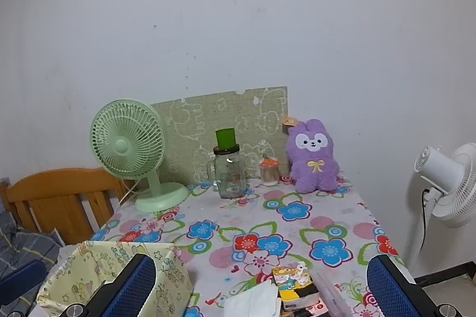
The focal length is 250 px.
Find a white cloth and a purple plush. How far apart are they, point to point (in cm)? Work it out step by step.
White cloth: at (253, 311), depth: about 28.6 cm
Purple plush: at (315, 168), depth: about 66.4 cm
Gap in the image plane: about 25.1 cm
Depth gap = 66.4 - 28.6 = 37.8 cm
Straight-line distance = sqrt(gap in the image plane^2 + depth gap^2) = sqrt(25.1^2 + 37.8^2) = 45.4 cm
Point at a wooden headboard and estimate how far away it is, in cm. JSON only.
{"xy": [52, 194], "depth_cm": 82.3}
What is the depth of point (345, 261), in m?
0.416
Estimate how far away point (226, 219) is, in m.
0.604
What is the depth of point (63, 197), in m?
0.826
